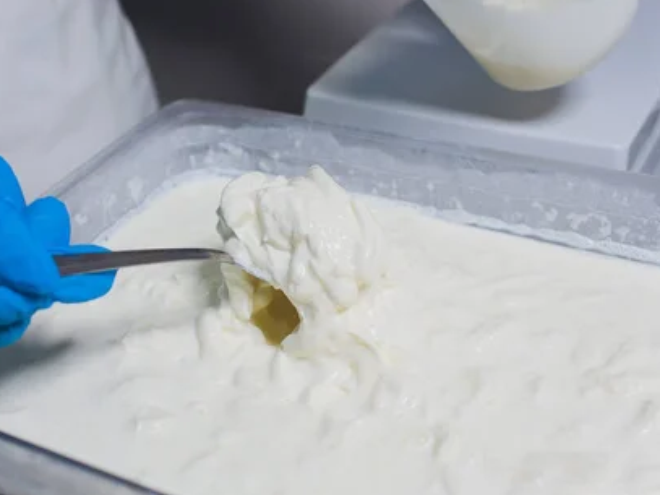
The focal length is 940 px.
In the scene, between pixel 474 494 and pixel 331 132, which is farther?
pixel 331 132

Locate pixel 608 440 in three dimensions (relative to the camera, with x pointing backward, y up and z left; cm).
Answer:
(-71, -14, -21)

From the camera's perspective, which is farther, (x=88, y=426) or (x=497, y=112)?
(x=497, y=112)

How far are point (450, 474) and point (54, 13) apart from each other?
2.31 feet

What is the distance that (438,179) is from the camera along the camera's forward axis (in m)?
0.97

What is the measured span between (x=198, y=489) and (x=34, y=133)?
1.78 ft

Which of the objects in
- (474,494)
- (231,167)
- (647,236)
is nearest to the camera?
(474,494)

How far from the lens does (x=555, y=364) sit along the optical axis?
2.57ft

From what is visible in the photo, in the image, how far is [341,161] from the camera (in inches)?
40.1

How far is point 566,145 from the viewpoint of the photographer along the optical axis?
954mm

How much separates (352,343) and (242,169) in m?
0.37

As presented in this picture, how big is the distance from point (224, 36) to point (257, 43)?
7 cm

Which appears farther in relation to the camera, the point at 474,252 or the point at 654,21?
the point at 654,21

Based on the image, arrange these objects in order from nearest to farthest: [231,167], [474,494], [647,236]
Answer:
[474,494]
[647,236]
[231,167]

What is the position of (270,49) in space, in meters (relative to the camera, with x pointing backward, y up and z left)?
(-1.65, 0.35, 0.11)

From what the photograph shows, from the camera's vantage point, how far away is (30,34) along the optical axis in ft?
3.42

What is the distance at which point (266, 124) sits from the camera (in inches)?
41.7

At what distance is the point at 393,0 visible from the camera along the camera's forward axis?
149 cm

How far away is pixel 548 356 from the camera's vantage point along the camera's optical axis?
0.79 metres

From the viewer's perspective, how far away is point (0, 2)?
3.28ft

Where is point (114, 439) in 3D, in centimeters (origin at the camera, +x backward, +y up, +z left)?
(-74, -15, 17)

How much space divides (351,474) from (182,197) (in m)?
0.48

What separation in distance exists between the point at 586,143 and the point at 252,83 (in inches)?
34.8
